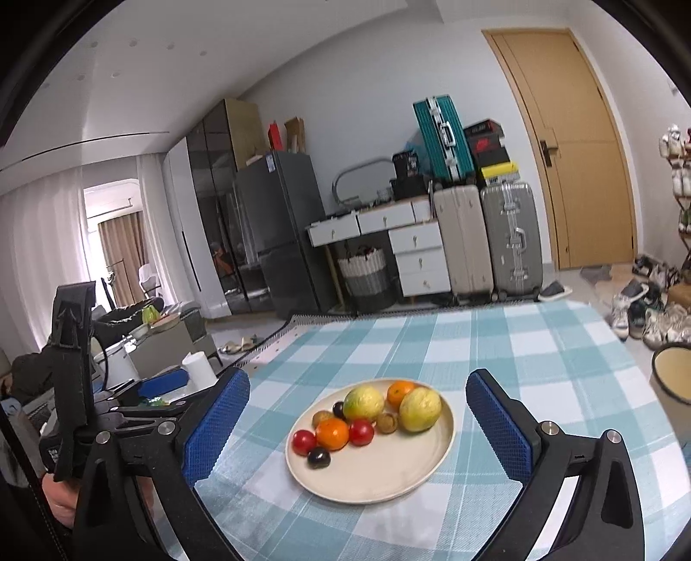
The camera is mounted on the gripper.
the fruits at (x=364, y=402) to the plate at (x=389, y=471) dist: 89 millimeters.
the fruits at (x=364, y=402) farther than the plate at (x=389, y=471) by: 66 millimeters.
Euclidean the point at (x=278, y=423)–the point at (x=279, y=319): 2171 millimeters.
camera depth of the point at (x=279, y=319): 2432 millimeters.
